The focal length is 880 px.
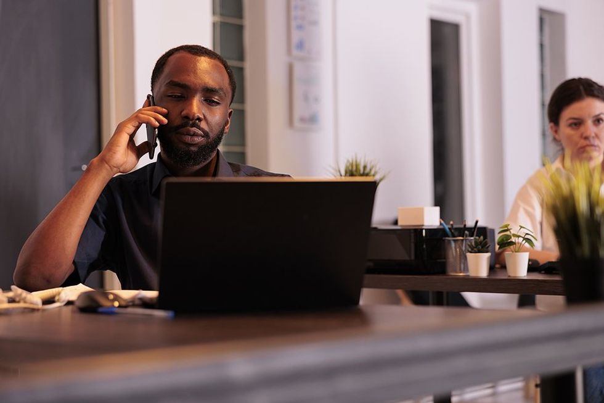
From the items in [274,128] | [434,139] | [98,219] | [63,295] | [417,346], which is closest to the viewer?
[417,346]

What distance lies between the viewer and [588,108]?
3518 millimetres

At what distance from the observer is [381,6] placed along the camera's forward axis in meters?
4.99

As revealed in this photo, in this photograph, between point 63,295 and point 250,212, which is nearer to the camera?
point 250,212

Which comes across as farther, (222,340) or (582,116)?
(582,116)

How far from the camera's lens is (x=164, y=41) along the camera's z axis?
3.85 m

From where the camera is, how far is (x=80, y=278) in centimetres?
211

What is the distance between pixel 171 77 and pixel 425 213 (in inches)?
35.7

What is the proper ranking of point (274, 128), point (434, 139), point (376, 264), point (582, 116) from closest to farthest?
point (376, 264), point (582, 116), point (274, 128), point (434, 139)

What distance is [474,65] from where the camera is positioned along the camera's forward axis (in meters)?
5.79

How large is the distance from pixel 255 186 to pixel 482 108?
15.7 ft

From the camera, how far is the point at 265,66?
4.44 m

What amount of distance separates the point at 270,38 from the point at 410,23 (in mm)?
1114

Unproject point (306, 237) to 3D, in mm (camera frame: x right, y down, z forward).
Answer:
(6, 51, 1242)

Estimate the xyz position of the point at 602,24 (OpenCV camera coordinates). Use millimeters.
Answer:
(2251, -1325, 6574)

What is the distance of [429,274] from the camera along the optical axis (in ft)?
8.50

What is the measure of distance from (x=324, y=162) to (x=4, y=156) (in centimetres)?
176

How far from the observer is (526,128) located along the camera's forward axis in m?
5.84

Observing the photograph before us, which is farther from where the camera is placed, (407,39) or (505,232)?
(407,39)

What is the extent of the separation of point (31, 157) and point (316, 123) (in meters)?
1.60

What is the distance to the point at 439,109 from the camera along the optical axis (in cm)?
570

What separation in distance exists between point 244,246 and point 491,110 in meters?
4.77

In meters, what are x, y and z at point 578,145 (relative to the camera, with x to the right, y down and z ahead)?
(1.11, -0.22, 3.51)
